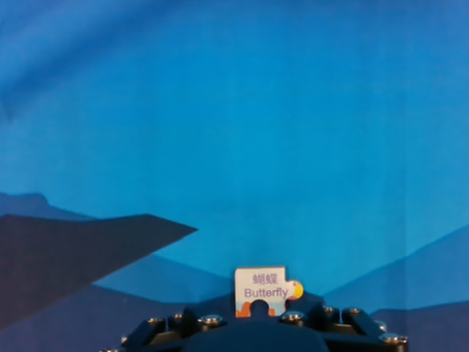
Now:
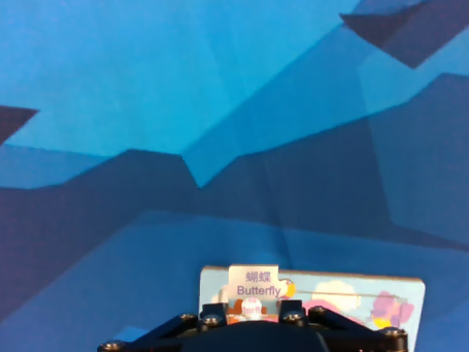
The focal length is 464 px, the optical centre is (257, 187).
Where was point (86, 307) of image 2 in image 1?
out of view
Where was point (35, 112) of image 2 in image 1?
[194, 230]
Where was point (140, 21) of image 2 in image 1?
[322, 167]
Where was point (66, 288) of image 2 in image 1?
out of view
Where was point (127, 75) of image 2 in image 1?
[294, 213]
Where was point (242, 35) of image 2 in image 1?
[414, 198]
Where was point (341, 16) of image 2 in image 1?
out of view
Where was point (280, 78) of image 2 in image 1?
[440, 244]
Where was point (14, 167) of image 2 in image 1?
[157, 279]
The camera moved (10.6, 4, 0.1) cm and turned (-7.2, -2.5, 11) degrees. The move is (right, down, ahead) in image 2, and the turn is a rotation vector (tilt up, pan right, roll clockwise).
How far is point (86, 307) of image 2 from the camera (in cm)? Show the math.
Same point in image 1: out of view, so can't triangulate
Estimated depth: about 30.6 cm
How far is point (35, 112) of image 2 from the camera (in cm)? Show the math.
Same point in image 1: (194, 230)
Lens distortion: small
Corrected for the turn = (194, 230) rotated by (7.2, 2.5, -11) degrees = (218, 181)
Disparity in x = 218 - 35 = 183 px
Pixels from centre = 218 - 257 = -39 px
Depth = (focal length * move right - pixels from centre * move ahead) / disparity = (464 * 10.6 - (-39) * 0.1) / 183 = (4918.4 - (-3.9)) / 183 = 4922.3 / 183 = 26.9 cm
